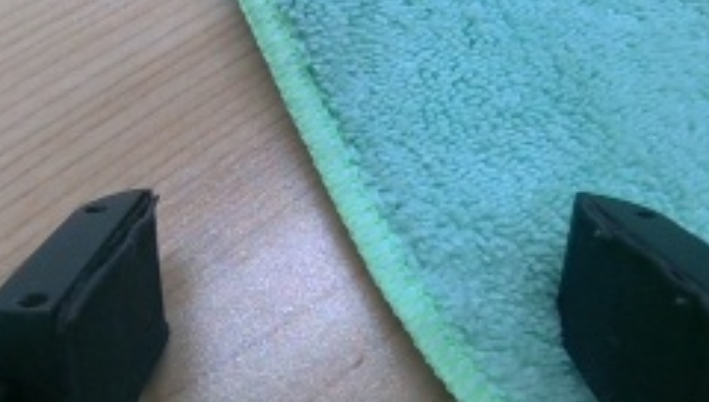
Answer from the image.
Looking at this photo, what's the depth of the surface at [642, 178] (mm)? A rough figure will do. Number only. 109
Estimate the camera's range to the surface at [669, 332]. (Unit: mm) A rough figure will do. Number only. 73
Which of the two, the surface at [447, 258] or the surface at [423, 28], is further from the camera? surface at [423, 28]
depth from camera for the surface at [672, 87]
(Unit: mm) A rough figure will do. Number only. 119
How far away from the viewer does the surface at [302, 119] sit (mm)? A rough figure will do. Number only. 110
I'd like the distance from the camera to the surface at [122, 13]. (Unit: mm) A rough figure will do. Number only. 129
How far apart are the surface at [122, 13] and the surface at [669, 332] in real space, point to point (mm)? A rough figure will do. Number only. 113
